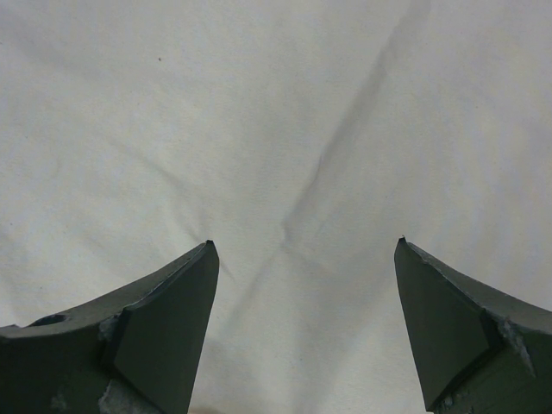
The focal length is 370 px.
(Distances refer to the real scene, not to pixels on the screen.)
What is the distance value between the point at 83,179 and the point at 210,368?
0.16m

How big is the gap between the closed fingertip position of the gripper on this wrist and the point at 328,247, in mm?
112

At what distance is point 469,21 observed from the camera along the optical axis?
262 millimetres

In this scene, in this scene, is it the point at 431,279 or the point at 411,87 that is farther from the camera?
the point at 411,87

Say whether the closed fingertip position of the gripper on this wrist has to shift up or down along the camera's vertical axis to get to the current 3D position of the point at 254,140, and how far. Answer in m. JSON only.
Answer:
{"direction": "up", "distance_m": 0.064}

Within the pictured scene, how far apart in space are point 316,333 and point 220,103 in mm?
174

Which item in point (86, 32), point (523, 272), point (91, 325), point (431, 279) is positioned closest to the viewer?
point (91, 325)

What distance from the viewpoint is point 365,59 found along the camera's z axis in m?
0.26

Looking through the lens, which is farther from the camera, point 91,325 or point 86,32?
point 86,32

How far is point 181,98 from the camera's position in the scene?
0.27m

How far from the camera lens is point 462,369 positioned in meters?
0.08

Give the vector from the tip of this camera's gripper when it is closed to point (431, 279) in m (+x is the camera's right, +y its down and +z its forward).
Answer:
(0.033, 0.004, -0.046)

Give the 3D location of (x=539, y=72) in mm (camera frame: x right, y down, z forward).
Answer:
(195, -100, 258)

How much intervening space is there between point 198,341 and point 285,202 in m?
0.15

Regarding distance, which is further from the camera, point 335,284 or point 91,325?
point 335,284

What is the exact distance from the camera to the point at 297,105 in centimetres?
26.5

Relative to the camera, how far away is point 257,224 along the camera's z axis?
261 millimetres

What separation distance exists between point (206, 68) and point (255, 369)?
0.697 ft

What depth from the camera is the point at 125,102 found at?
10.65 inches

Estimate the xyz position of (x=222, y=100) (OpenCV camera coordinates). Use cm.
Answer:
(-3.7, -7.5, 26.8)

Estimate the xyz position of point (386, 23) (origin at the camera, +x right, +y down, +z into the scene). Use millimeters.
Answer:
(81, -134, 265)

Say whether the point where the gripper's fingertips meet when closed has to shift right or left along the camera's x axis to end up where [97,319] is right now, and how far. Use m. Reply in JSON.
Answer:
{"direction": "left", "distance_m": 0.048}

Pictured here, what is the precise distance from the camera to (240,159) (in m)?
0.26

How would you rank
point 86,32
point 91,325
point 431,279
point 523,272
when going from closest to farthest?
1. point 91,325
2. point 431,279
3. point 523,272
4. point 86,32

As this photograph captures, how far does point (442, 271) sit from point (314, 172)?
16.4 cm

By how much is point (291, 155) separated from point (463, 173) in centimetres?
12.4

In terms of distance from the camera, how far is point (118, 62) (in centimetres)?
27.2
